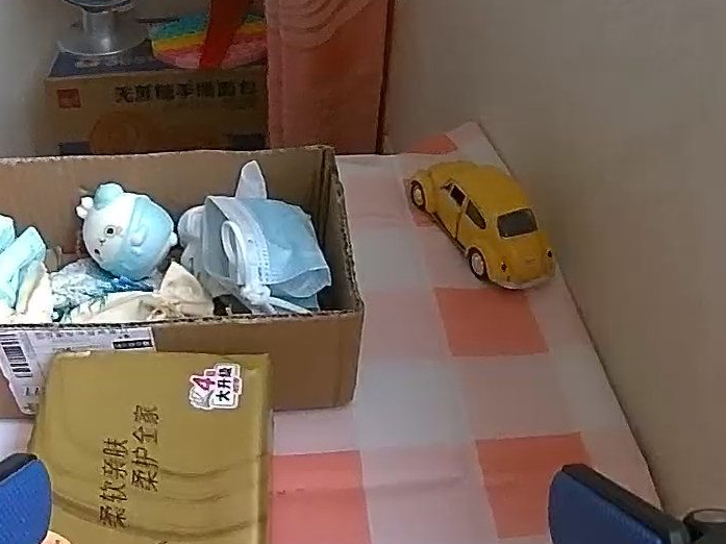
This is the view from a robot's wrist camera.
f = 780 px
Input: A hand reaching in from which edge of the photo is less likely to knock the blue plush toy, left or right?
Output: right
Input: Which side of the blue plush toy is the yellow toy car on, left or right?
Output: right
